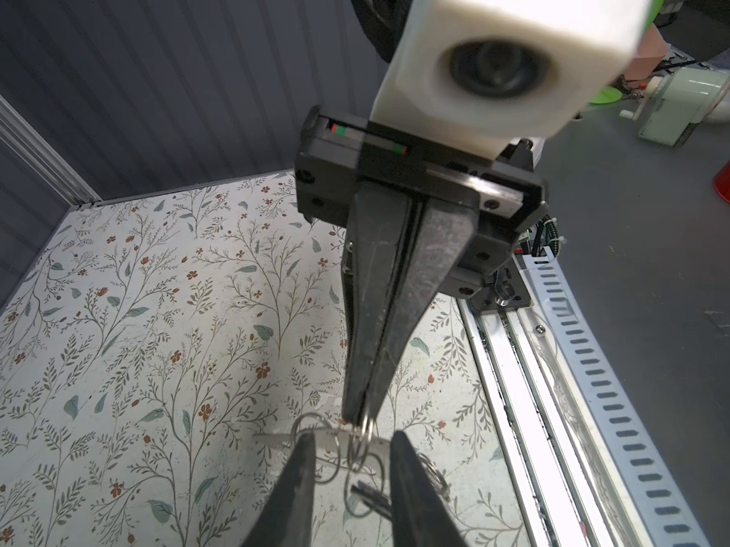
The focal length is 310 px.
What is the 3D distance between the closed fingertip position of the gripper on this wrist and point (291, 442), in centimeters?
26.2

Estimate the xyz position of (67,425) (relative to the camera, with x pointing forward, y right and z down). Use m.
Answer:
(0.357, -0.364, 0.173)

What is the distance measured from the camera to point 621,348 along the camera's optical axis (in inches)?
13.56

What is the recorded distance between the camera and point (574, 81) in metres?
0.06

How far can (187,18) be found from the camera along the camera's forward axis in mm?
459

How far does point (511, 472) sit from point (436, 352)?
0.12m

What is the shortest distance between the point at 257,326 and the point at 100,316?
0.851 ft

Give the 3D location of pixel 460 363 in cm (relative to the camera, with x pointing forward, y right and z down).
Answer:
(35.2, 10.6, 9.5)

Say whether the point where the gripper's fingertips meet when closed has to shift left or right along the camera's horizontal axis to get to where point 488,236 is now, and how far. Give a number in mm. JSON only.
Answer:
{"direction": "right", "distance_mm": 60}

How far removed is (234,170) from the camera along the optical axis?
26.07 inches

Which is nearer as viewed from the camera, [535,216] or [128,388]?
[535,216]

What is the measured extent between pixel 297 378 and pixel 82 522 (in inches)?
9.82

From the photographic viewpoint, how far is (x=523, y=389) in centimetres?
33.2

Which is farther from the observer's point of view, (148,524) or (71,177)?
(71,177)

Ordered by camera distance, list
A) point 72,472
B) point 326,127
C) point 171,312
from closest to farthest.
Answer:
point 326,127, point 72,472, point 171,312

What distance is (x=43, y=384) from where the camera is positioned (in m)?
0.39

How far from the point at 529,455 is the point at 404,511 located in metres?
0.30

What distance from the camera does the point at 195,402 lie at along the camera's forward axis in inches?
14.07

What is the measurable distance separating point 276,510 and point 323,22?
59.4cm

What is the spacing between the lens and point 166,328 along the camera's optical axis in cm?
42.0

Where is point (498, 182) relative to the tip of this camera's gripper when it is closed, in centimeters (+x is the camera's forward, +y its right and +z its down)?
(3.4, 5.9, -8.6)

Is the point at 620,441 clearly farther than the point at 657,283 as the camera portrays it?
No

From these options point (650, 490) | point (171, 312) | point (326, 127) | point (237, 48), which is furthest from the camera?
point (237, 48)

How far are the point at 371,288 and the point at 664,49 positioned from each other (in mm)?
837

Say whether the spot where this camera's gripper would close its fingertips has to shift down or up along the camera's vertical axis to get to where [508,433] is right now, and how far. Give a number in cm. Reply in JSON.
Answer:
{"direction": "down", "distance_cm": 9.6}

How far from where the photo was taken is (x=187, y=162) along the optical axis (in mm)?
637

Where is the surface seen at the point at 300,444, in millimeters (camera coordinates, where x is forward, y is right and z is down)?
(85, -18, 45)
